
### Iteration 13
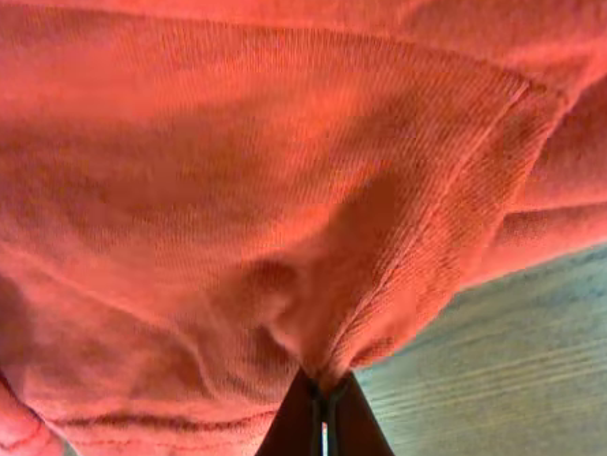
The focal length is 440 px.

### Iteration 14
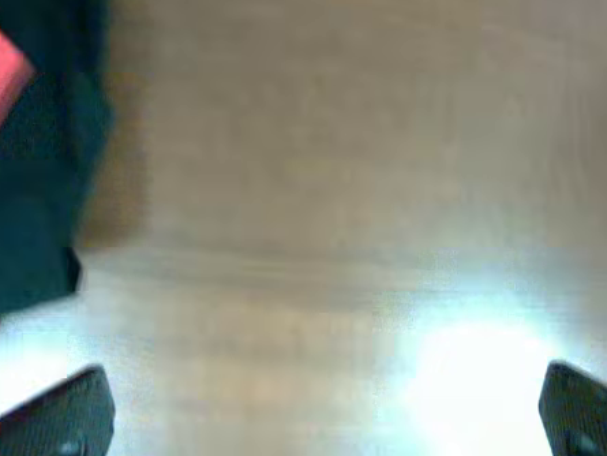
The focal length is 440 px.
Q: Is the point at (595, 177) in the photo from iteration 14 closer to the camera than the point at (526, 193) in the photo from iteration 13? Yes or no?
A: No
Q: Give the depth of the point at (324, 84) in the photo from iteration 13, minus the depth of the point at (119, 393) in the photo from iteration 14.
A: -22.5 cm
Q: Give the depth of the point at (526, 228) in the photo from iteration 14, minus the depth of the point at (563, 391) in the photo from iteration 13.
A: 19.1 cm
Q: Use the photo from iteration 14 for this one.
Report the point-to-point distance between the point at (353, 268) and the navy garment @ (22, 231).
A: 19.5 cm
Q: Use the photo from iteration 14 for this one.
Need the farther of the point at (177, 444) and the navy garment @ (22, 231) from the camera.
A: The point at (177, 444)
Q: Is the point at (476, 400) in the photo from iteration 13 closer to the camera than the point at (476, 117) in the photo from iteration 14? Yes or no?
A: Yes
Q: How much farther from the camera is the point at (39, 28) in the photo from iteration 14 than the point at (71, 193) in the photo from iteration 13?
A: 12.3 cm
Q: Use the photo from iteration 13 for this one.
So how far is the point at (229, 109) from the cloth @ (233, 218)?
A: 2.4 cm
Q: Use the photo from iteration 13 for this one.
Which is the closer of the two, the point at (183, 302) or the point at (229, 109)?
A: The point at (229, 109)
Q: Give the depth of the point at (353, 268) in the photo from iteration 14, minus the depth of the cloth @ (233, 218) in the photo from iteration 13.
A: 20.0 cm
